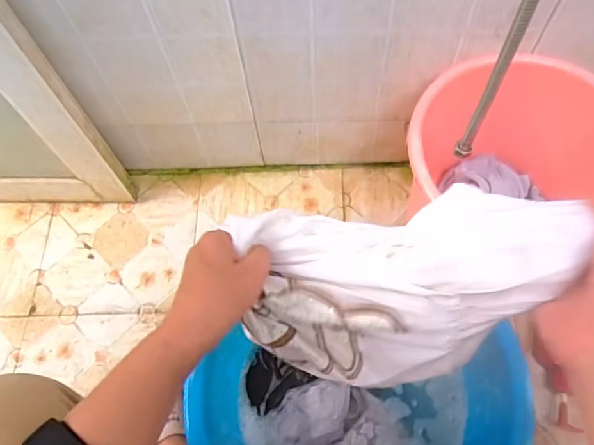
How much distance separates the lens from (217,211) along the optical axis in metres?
0.921

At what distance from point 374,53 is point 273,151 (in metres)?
0.314

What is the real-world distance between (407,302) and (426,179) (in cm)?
28.0

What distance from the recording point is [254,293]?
370mm

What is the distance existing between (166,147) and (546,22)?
68.7 cm

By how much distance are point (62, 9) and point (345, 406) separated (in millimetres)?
699

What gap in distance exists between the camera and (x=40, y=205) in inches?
36.97

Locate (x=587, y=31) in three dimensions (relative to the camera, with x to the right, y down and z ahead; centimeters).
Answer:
(43.0, -28.3, 64.6)

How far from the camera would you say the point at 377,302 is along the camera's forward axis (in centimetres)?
37.3

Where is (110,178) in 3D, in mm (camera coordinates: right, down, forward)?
(-339, -81, 835)

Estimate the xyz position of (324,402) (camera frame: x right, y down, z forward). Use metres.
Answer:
(0.043, 0.282, 0.702)

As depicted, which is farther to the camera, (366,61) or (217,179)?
(217,179)

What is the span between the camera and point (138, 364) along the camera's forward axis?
0.307m

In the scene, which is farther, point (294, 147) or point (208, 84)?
point (294, 147)

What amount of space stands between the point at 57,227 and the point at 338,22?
67.8cm

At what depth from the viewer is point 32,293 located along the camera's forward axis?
0.873 metres

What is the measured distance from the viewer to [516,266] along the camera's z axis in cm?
31.9

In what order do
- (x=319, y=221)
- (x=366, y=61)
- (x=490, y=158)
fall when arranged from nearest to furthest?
1. (x=319, y=221)
2. (x=366, y=61)
3. (x=490, y=158)

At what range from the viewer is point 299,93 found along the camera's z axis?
76.2 cm

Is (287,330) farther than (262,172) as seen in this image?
No

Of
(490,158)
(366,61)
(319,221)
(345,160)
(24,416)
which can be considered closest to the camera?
(24,416)

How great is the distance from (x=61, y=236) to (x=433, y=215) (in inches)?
31.57

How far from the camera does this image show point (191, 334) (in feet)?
1.060
